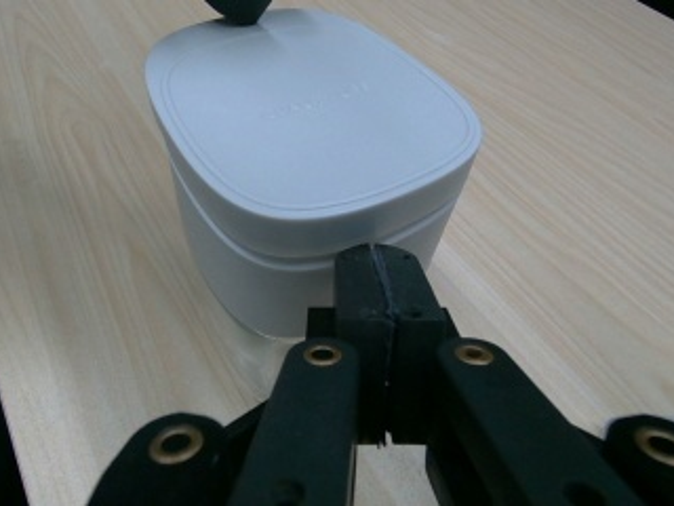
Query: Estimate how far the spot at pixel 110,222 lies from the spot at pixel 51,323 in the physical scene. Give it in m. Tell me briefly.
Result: Between the spot at pixel 51,323 and the spot at pixel 110,222, the distance is 0.058 m.
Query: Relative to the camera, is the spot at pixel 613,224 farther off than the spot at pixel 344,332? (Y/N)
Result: Y
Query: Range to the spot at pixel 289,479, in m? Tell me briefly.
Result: From where the picture was taken, the spot at pixel 289,479 is about 0.048 m away.
